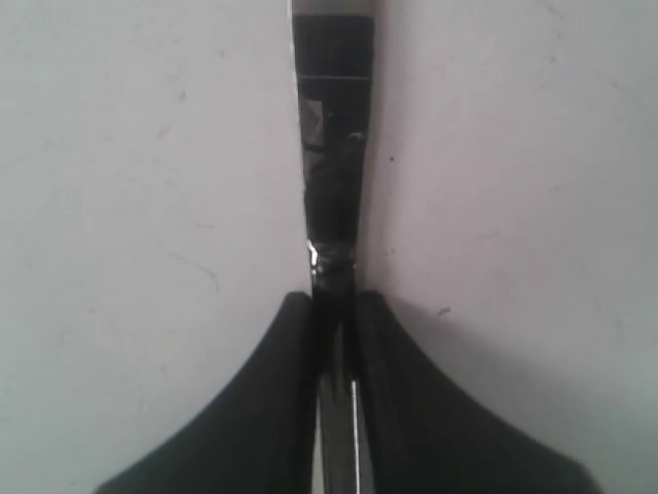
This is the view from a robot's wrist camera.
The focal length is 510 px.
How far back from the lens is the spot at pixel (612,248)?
12.0 centimeters
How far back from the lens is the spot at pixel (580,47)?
10.7 centimeters
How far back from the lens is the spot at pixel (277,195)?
11.6 centimeters
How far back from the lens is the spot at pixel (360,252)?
11.9 centimeters
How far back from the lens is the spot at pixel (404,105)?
10.9 centimeters
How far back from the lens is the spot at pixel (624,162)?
11.3 centimeters
